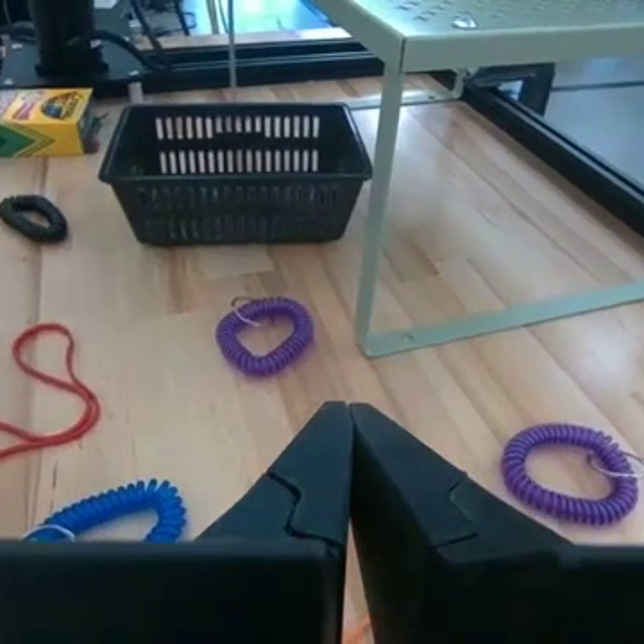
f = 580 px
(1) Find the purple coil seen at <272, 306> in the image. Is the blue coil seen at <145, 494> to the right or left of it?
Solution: Left
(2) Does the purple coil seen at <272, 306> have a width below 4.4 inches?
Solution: Yes
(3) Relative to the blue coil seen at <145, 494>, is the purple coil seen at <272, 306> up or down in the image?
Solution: Up
